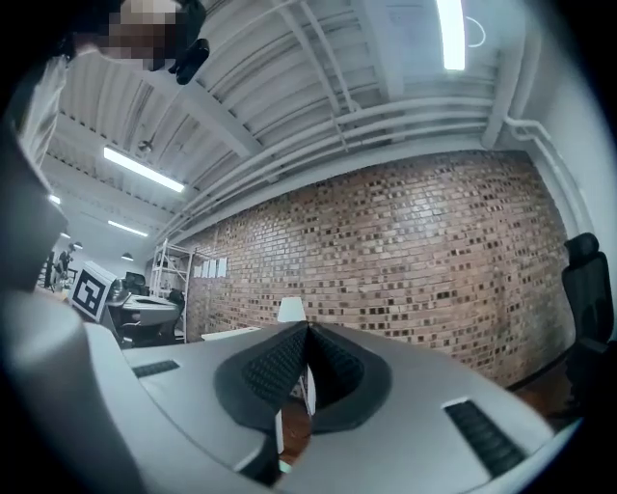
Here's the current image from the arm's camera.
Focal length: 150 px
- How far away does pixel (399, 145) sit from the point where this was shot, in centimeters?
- It's 119.1 centimeters away.
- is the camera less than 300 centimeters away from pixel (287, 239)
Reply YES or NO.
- YES
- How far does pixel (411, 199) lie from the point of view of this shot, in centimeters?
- I'd say 104.0 centimeters.
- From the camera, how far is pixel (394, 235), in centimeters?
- Around 103.8 centimeters.
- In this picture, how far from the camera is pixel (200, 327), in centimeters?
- I'd estimate 183.7 centimeters.
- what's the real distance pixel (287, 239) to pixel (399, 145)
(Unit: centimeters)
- 156.7 centimeters
